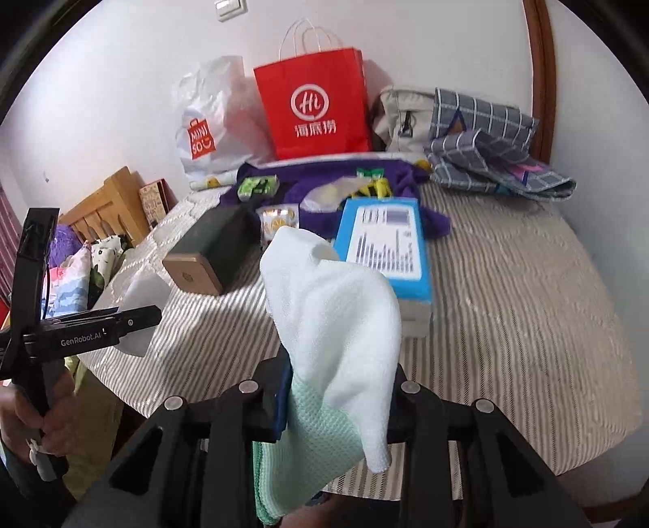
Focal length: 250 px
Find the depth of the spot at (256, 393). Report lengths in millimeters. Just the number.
74
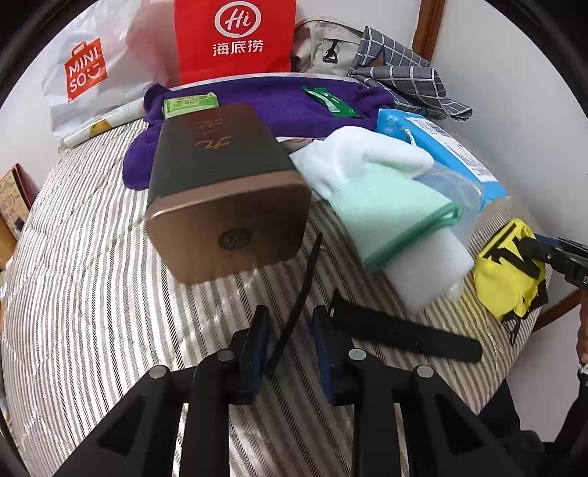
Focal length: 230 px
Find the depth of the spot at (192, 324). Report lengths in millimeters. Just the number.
120
